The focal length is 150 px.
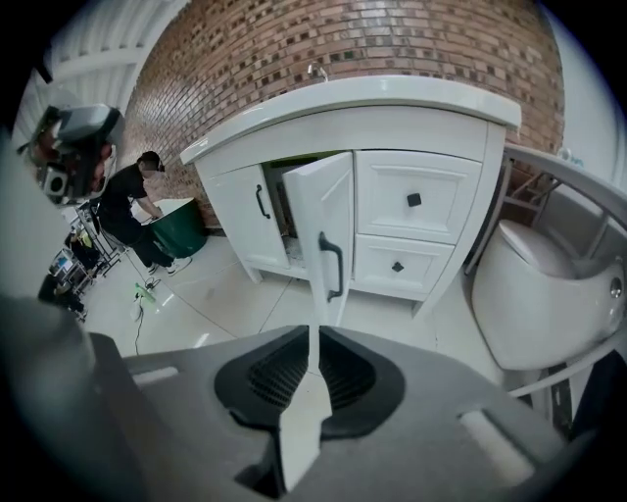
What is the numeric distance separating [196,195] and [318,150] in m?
1.640

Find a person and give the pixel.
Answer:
(120,198)

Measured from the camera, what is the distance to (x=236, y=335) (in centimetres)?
65.5

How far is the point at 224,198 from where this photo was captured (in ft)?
1.750

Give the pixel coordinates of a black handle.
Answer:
(340, 264)

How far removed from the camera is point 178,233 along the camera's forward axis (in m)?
1.169

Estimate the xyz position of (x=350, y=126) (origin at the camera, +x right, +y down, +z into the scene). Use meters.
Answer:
(0.078, -0.268, 0.253)

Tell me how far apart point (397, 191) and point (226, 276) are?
113.7 cm

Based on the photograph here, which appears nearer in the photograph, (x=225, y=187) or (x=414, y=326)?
(x=225, y=187)

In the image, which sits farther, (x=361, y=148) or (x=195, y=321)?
(x=195, y=321)

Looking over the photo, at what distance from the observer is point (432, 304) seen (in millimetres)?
481

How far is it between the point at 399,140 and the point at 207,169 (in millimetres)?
640

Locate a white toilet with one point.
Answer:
[549,285]

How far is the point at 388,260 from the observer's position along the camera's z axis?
1.447ft

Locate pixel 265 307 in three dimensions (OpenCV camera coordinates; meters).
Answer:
(-0.261, 0.296, 0.769)

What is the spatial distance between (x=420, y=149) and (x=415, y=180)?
0.069 meters

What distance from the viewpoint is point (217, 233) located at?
61.18 inches

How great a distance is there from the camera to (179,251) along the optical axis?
125.4 cm

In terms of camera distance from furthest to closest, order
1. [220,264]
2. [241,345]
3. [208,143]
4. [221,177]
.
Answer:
[220,264] > [221,177] > [208,143] > [241,345]

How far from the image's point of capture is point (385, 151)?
26.2 centimetres
